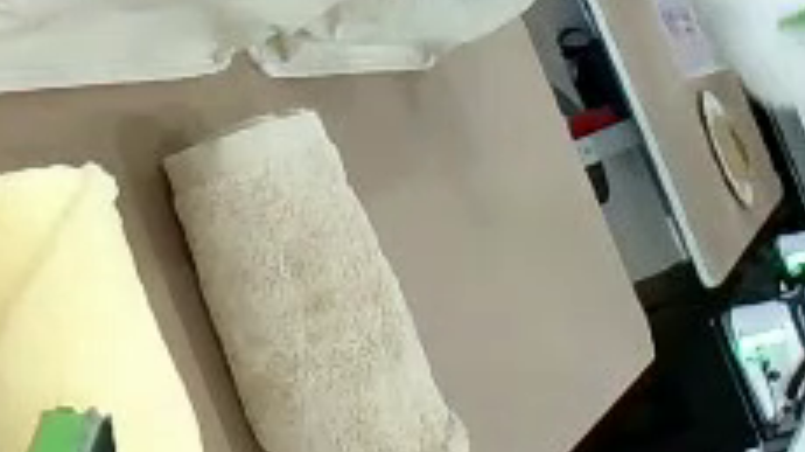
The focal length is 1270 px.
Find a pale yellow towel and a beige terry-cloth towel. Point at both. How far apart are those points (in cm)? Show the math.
Pale yellow towel: at (47, 306), depth ≈ 41.7 cm
Beige terry-cloth towel: at (348, 411), depth ≈ 55.9 cm
Offset in the image plane ≈ 11.6 cm
Depth offset = 55.9 − 41.7 = 14.2 cm
Total distance = √(offset in the image plane² + depth offset²) = √(11.6² + 14.2²) = 18.3 cm
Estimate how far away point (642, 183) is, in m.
2.31
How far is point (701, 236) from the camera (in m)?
2.19
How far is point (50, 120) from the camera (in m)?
0.56
